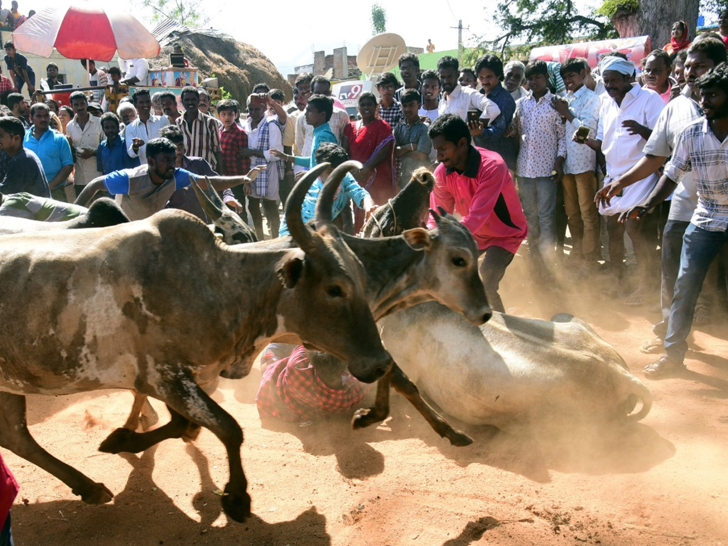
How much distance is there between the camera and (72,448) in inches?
182

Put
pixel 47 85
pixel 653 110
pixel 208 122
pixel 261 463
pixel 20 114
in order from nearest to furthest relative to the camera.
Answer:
1. pixel 261 463
2. pixel 653 110
3. pixel 208 122
4. pixel 20 114
5. pixel 47 85

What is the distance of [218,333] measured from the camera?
3.48m

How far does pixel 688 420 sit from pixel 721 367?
1207 mm

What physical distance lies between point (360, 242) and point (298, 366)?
1.29 meters

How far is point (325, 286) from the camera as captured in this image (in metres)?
3.44

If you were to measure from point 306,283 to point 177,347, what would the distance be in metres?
0.73

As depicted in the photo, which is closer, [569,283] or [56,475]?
[56,475]

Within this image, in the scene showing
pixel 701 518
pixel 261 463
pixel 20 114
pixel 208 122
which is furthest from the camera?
pixel 20 114

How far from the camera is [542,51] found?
1434 centimetres

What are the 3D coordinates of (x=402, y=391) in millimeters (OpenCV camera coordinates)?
(232, 714, 4062)

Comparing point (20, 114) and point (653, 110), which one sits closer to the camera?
point (653, 110)

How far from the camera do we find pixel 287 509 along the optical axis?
152 inches

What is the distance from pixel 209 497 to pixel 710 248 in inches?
163

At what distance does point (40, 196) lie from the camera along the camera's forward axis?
7.41m

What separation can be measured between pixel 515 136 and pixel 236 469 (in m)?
6.14

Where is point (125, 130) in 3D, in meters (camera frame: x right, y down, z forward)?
(-3.45, -2.06, 9.76)

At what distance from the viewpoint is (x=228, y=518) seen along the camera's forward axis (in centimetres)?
385

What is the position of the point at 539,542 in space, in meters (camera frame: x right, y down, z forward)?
(0.89, 1.37, 3.43)

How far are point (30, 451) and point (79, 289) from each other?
1.18 meters

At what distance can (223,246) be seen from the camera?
3.62 metres

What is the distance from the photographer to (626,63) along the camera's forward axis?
7.20 metres

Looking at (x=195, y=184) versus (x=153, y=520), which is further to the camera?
(x=195, y=184)
